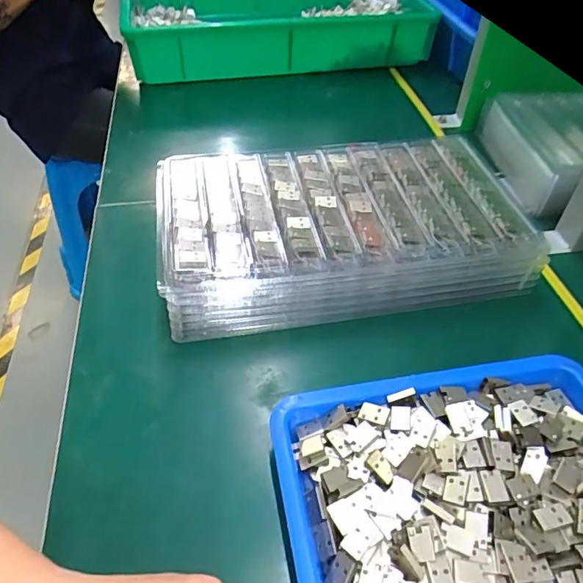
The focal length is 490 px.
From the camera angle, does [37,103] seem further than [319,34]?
Yes

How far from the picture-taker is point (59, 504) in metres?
0.287

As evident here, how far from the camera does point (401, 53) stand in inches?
27.80

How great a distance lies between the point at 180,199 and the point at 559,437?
35.1 centimetres

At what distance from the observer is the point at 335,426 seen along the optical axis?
30.7cm

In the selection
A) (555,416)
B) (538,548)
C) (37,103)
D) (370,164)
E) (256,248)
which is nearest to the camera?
(538,548)

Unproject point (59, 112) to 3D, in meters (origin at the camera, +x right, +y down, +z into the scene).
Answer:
(-0.489, -0.377, 1.036)

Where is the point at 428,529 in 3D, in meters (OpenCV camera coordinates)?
(0.072, 0.125, 0.257)

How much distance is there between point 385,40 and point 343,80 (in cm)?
7.7

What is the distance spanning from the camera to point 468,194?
1.370 ft

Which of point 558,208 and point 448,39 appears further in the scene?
point 448,39

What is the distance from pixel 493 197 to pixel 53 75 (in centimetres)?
95.6

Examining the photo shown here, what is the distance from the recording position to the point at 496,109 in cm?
55.9

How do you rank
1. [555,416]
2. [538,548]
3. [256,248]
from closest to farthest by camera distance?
[538,548]
[555,416]
[256,248]

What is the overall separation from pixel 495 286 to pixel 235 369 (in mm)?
220

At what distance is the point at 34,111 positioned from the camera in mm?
1057

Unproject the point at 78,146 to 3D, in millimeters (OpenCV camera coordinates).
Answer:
(-460, -313, 1063)

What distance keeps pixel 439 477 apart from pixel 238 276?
0.183 meters

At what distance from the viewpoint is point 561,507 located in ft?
0.905

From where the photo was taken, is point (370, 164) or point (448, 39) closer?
point (370, 164)

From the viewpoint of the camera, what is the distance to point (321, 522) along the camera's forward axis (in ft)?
0.882

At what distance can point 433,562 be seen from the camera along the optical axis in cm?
25.6

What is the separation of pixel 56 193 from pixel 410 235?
1.119 meters
